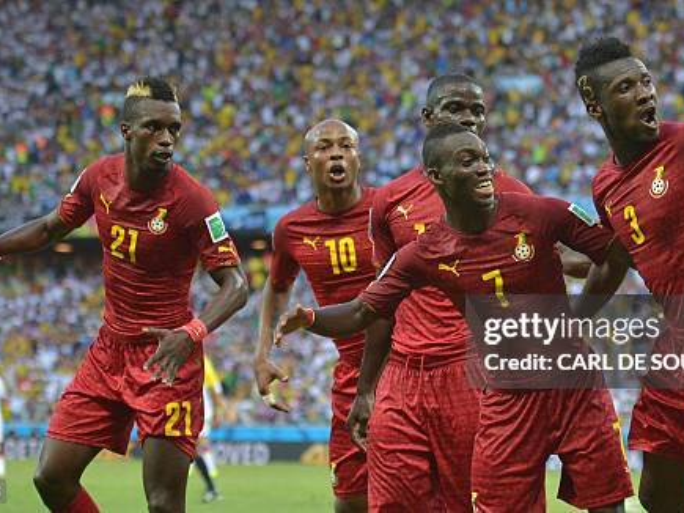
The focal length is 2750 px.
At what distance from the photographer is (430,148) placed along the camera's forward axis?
46.0ft

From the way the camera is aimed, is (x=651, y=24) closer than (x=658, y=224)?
No

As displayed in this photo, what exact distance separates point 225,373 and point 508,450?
43.4 meters

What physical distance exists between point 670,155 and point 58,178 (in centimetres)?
5108

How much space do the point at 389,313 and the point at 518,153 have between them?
144 ft

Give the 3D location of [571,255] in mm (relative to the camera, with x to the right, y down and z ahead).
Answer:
(1258, -4, 15070)

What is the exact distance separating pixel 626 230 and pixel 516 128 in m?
45.9

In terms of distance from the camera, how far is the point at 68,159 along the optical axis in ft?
211

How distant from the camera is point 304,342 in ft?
187

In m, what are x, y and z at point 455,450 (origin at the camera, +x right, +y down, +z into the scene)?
(0.60, 1.03, 14.58)

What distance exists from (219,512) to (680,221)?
19089 mm

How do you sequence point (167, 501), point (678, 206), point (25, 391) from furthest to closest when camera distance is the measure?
point (25, 391) → point (167, 501) → point (678, 206)

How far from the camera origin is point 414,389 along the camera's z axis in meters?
14.9

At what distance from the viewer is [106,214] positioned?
1688 centimetres

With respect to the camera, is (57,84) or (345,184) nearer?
(345,184)

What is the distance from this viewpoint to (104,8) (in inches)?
2799

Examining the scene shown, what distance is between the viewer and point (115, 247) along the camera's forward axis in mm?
16801

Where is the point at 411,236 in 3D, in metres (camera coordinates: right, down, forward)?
(0.39, -0.11, 15.40)

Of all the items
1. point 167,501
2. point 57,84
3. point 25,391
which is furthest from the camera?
point 57,84

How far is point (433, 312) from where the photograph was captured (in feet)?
49.7

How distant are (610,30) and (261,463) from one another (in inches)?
639

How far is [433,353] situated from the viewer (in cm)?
1496

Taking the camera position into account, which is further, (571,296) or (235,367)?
(235,367)
